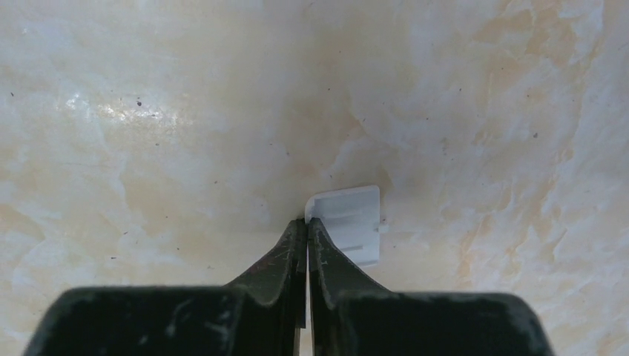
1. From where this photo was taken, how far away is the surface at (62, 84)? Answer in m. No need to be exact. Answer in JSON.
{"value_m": 0.10}
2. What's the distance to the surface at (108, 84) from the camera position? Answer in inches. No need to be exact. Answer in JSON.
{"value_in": 4}
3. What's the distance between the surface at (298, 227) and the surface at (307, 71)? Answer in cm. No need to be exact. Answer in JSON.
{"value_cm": 6}
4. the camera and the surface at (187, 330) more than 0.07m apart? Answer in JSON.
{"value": false}
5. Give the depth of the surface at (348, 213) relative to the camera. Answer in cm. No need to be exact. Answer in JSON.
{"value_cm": 15}
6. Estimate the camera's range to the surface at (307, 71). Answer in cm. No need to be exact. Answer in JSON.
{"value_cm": 11}
